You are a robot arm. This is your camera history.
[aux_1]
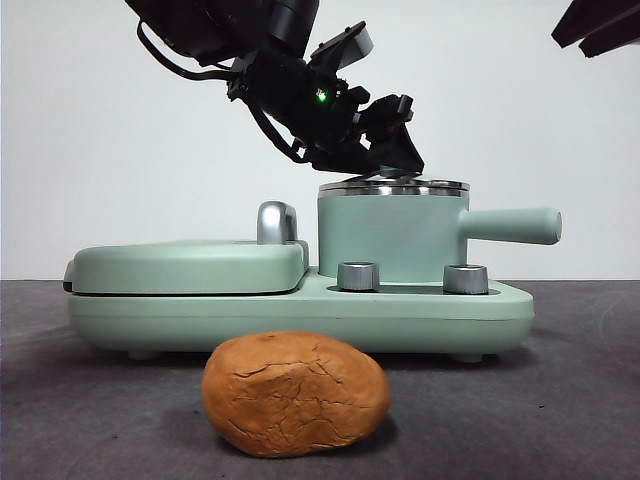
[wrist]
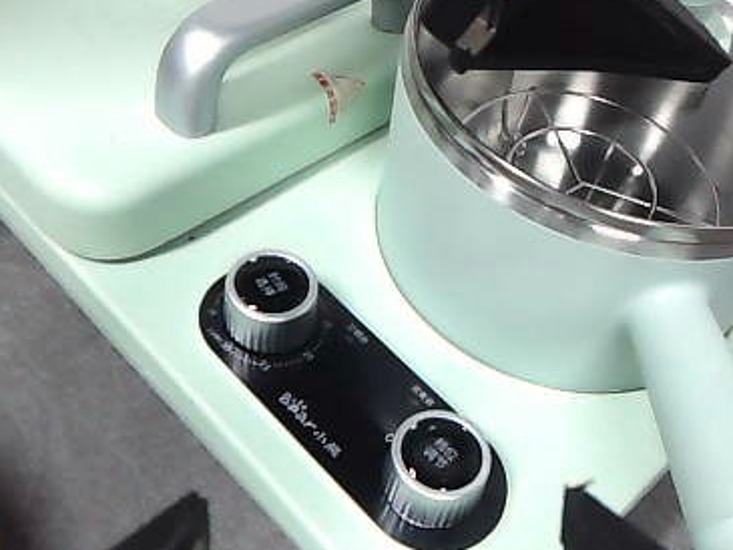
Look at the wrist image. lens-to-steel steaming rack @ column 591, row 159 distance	37.2 centimeters.
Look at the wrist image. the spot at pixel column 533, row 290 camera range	29.5 centimeters.
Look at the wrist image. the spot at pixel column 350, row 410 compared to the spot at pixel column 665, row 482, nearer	The spot at pixel column 350, row 410.
